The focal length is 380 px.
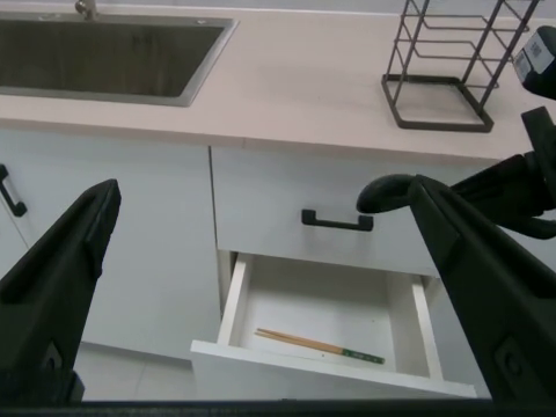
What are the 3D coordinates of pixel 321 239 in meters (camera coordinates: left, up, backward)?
(-0.065, -0.048, -0.600)

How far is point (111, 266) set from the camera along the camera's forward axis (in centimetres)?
70.0

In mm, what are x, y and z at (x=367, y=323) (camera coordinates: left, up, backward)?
(-170, -222, -753)

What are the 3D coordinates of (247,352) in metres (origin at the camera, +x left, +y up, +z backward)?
(0.043, -0.197, -0.517)

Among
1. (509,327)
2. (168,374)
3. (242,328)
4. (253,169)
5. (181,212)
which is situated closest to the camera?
(509,327)

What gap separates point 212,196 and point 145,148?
0.117 meters

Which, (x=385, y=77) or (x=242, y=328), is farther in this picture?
(x=242, y=328)

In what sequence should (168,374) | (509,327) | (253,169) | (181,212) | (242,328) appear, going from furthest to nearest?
(168,374) > (242,328) > (181,212) > (253,169) > (509,327)

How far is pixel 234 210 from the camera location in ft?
1.888

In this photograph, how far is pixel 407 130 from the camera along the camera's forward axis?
1.663 feet

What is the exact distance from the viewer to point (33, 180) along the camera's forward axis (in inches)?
22.59

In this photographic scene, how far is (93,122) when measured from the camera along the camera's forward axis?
48.6 centimetres

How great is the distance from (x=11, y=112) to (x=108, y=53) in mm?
435

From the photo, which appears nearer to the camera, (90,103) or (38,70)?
(90,103)

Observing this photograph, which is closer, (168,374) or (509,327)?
(509,327)

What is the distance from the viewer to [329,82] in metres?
0.612

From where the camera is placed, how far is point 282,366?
0.507 meters

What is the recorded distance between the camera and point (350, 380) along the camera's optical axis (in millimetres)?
510

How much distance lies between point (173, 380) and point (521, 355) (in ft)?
3.305

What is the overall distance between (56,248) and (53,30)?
0.982 meters

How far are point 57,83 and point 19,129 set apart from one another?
522 millimetres

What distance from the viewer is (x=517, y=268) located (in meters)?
0.094

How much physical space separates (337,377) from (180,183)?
34.2 cm
